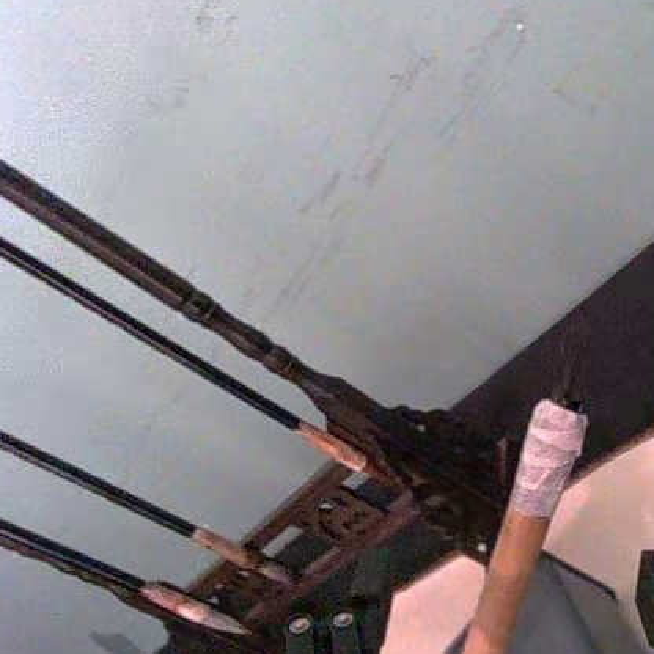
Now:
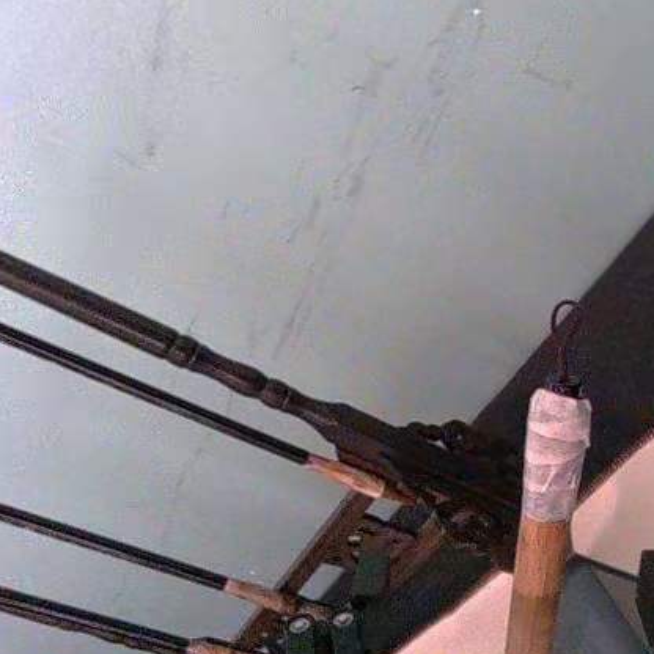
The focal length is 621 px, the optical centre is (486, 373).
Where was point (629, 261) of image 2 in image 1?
[622, 284]
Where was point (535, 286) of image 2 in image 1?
[529, 292]
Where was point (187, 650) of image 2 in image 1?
[142, 590]
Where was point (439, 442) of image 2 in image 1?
[421, 427]
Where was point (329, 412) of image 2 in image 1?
[326, 385]
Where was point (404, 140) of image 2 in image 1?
[430, 135]
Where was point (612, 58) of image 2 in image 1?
[638, 93]
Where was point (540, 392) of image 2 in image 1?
[544, 402]
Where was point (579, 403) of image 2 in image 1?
[578, 417]
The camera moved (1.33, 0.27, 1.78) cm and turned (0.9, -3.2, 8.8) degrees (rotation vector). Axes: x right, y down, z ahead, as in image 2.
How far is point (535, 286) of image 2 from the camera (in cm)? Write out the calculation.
Same point in image 1: (529, 292)
Lens distortion: small
Without the rotation = (529, 292) rotated by (-0.9, 3.2, -8.8) degrees = (552, 293)
Parallax in x = 552 - 535 = 17 px
Pixels from centre = 552 - 486 = 66 px
Depth = (focal length × move right - pixels from centre × move ahead) / parallax = (621 × 1.33 - 66 × 1.78) / 17 = (825.93 - 117.48) / 17 = 708.45 / 17 = 41.7 cm
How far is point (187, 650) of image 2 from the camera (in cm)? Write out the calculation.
Same point in image 1: (142, 590)
Lens distortion: small
Without the rotation = (142, 590) rotated by (-0.9, 3.2, -8.8) degrees = (221, 641)
Parallax in x = 221 - 187 = 34 px
Pixels from centre = 221 - 486 = -265 px
Depth = (focal length × move right - pixels from centre × move ahead) / parallax = (621 × 1.33 - (-265) × 1.78) / 34 = (825.93 - (-471.7)) / 34 = 1297.63 / 34 = 38.2 cm
